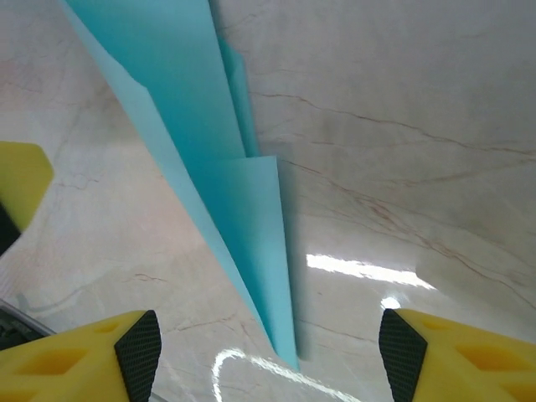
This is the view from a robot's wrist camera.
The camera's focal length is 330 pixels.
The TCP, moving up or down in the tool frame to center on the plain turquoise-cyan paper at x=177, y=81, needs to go 6 cm up.
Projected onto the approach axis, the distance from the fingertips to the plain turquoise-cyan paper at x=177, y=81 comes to 9 cm.
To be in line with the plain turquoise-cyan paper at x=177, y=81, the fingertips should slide 4 cm left.
